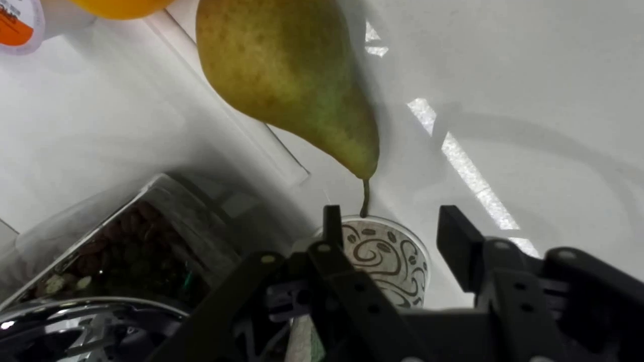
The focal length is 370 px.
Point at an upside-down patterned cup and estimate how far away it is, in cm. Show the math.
Position in the image: (382, 256)
Endpoints: (349, 215), (426, 291)
Size in pixels = sqrt((426 - 349)^2 + (291 - 215)^2) = 108 px
True size ≈ 6.6 cm
Depth = focal length * true size / size in pixels = 370 * 6.6 / 108 = 22.6 cm
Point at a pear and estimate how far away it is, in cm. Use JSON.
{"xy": [301, 75], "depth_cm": 14.5}
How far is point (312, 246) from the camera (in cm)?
12.6
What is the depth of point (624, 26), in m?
0.16
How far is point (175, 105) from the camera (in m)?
0.23
